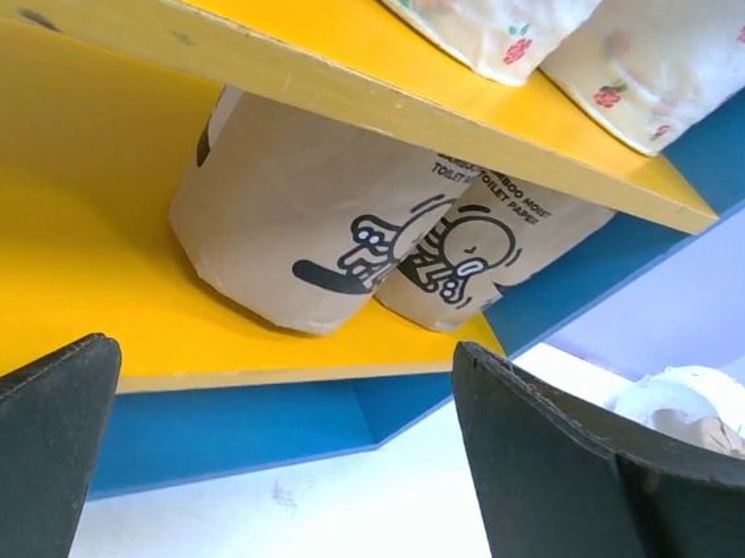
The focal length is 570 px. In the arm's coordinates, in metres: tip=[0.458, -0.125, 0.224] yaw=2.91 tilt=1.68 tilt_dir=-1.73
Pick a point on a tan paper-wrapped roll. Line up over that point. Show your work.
Tan paper-wrapped roll: pixel (311, 198)
Going straight down, the gripper lands at: (170, 465)
Error right in the picture ≈ 0.006 m
Error up in the picture ≈ 0.069 m
Picture right, in the arm's axes = (cos(yaw), sin(yaw)) = (cos(2.91), sin(2.91)) = (-0.973, 0.230)
Picture up, in the arm's axes = (-sin(yaw), cos(yaw)) = (-0.230, -0.973)
Move = error right · picture right + error up · picture up = 0.006 · (-0.973, 0.230) + 0.069 · (-0.230, -0.973) = (-0.022, -0.066) m
Target = tip + move = (0.458, -0.125) + (-0.022, -0.066) = (0.436, -0.191) m
Distance to move = √((-0.022)² + (-0.066)²) = 0.070 m
Lined up to begin with (within 0.02 m)? 0.070 ≥ 0.02, so no
